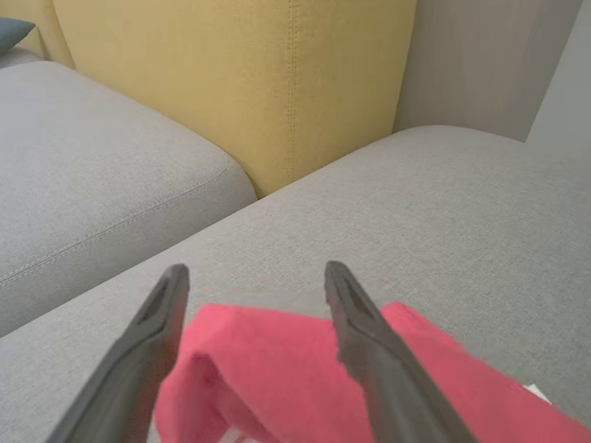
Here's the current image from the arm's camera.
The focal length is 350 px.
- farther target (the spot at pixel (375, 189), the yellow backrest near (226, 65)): the yellow backrest near (226, 65)
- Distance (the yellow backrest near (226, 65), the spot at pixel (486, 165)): 40 cm
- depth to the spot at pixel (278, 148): 57 cm
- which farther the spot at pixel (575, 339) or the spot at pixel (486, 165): the spot at pixel (486, 165)
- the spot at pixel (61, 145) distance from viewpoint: 55 cm
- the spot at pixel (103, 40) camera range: 89 cm
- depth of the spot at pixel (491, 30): 58 cm
